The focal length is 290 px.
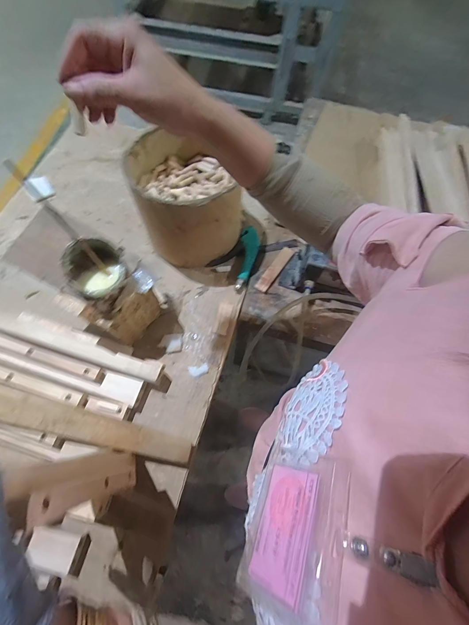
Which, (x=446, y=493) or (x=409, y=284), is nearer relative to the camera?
(x=446, y=493)

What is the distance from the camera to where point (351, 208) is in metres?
0.34

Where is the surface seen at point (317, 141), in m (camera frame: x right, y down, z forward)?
(0.242, -0.502, 0.837)

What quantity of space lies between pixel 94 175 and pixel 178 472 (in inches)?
28.43

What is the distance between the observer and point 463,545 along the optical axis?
0.479 ft

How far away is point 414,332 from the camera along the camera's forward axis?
0.716ft

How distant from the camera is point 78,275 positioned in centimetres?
44.3

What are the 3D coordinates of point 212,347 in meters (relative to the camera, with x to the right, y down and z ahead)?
(-0.044, 0.069, 0.567)

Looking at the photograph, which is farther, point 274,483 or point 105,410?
point 105,410

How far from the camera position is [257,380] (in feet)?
4.49

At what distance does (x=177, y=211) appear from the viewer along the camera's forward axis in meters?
0.47

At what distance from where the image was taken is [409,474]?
0.17m

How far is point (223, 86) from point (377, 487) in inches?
101.22

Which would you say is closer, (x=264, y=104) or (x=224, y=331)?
(x=224, y=331)

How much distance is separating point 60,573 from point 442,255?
2.018 feet

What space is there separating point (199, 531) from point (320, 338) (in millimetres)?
1009

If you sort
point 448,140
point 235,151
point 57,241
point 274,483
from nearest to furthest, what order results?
point 274,483, point 235,151, point 57,241, point 448,140

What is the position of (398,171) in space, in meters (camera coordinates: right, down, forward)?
(0.433, -0.373, 0.755)

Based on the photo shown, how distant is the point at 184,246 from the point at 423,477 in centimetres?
50.0

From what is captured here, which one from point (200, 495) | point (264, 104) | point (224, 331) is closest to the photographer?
point (224, 331)

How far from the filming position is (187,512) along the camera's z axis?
112.4cm

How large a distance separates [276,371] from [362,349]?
118.7 centimetres

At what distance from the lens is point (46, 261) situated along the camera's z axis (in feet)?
1.40
